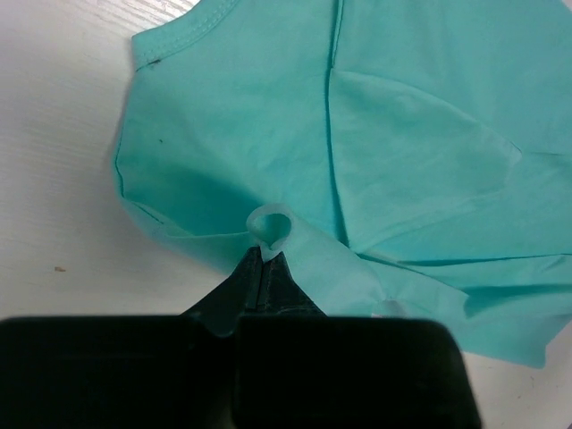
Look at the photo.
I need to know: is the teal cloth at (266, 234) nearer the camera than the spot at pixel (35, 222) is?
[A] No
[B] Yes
[B]
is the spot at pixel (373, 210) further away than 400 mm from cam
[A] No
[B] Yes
[A]
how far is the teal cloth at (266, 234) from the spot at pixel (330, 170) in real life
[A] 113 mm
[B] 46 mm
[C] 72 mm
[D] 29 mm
[A]
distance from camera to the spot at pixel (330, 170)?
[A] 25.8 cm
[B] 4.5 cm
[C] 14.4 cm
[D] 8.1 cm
[A]
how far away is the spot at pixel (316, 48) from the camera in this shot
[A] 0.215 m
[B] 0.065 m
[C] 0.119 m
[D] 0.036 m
[A]
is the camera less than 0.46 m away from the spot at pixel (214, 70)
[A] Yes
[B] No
[A]
